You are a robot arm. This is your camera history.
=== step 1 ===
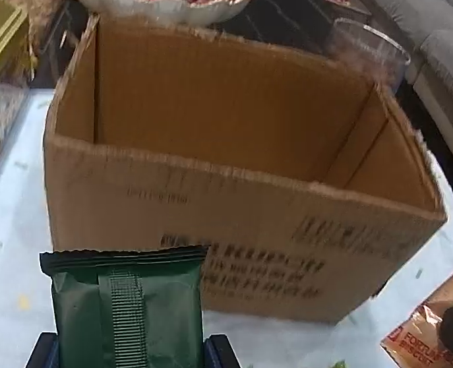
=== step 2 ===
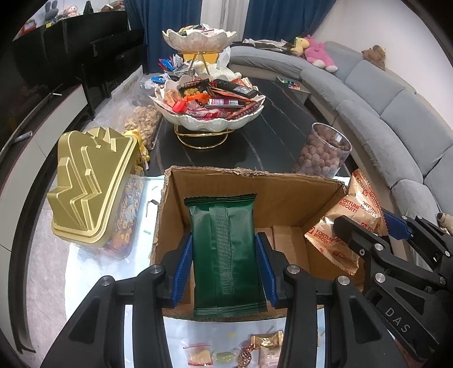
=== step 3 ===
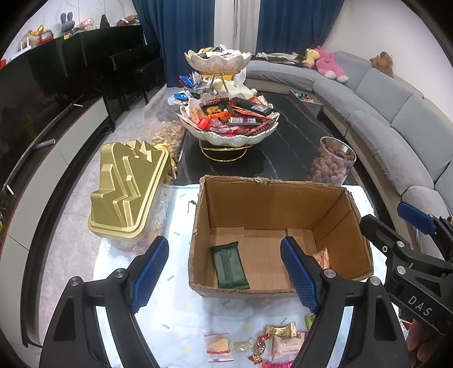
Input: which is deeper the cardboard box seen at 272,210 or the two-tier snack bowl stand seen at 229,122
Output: the two-tier snack bowl stand
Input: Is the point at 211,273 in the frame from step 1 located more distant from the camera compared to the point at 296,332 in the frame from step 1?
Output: no
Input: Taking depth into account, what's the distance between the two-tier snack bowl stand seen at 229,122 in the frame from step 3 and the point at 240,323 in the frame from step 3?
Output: roughly 44.1 cm
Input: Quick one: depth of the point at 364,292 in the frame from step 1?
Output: roughly 28.0 cm
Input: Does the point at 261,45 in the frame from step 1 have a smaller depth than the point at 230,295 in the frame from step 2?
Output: no
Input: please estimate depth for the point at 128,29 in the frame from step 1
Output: roughly 28.2 cm
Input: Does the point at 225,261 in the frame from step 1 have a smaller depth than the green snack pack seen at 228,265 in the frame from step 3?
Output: yes
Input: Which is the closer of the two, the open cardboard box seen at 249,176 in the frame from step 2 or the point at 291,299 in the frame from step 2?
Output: the point at 291,299 in the frame from step 2
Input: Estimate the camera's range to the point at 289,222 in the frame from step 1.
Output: roughly 21.8 cm
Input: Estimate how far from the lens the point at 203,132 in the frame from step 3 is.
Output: roughly 39.1 cm
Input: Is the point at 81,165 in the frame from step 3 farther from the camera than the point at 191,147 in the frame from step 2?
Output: yes
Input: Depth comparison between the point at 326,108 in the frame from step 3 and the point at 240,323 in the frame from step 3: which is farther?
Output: the point at 326,108 in the frame from step 3
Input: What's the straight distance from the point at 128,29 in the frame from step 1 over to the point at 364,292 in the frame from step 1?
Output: roughly 25.7 cm
